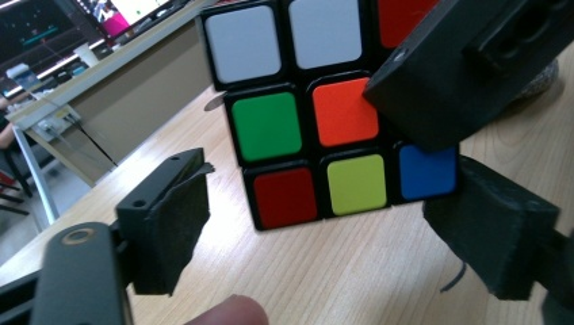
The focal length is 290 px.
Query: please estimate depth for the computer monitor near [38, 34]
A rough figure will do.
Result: 1.52 m
